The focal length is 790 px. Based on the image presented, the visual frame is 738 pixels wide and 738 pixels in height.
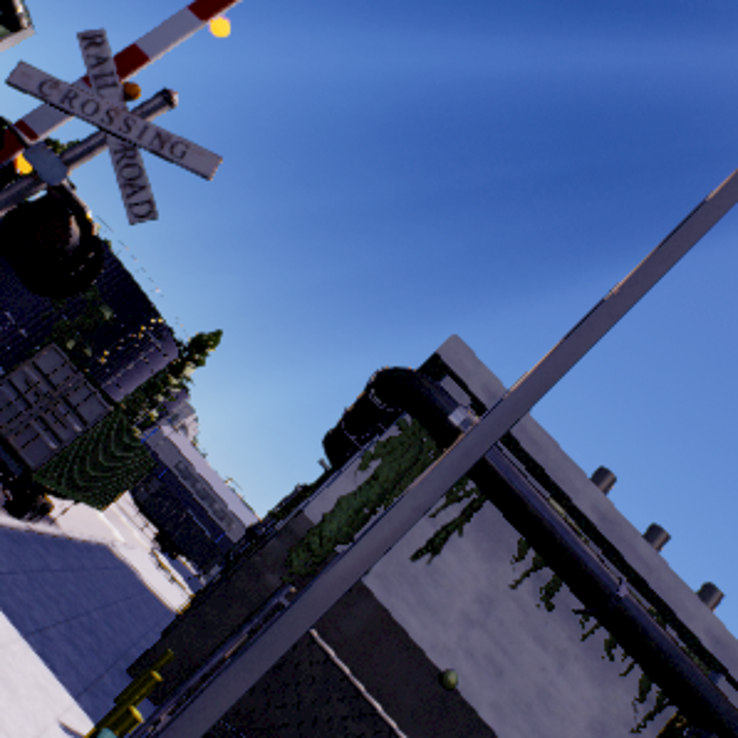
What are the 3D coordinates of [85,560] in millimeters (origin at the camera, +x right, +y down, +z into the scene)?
(-8360, 5612, 24707)

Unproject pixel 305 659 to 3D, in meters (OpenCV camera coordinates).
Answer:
(-1.36, 6.57, 18.82)

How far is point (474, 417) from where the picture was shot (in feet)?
62.9

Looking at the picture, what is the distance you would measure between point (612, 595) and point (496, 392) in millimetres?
5454

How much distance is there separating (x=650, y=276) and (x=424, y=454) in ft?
46.9

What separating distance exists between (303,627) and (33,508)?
725 inches

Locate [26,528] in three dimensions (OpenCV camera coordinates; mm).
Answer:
(-8126, 3726, 19820)

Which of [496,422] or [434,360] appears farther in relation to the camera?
[434,360]

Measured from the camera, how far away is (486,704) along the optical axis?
19.3m

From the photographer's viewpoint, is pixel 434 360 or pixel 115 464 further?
pixel 115 464

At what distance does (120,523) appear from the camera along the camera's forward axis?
53337 millimetres

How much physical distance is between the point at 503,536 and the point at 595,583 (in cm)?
255

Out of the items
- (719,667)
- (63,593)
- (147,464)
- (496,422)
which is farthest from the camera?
(147,464)

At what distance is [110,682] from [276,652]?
12.4 m

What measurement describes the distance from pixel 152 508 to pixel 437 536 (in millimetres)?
52558

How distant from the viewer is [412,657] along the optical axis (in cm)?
1921

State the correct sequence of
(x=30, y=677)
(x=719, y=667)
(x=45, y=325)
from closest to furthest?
(x=30, y=677) < (x=719, y=667) < (x=45, y=325)

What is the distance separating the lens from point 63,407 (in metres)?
18.8

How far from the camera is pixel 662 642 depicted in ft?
61.0

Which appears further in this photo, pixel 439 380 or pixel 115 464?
pixel 115 464

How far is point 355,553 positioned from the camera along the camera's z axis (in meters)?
4.97

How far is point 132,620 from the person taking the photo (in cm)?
2405

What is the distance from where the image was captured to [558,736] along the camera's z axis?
19349mm
